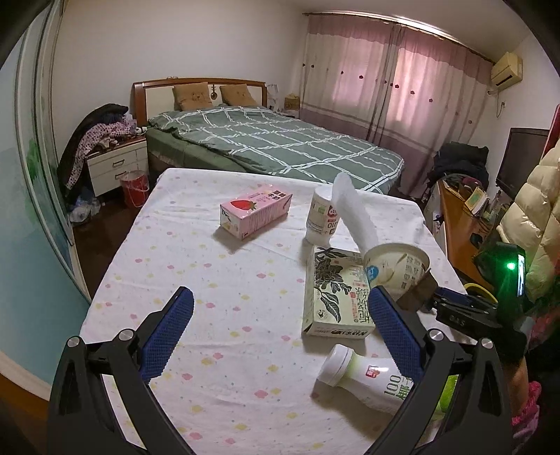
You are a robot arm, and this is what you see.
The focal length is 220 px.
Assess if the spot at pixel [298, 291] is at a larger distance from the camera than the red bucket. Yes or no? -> no
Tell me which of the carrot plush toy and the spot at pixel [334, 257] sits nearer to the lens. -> no carrot plush toy in view
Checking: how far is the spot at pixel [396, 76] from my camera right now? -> 2.07 meters
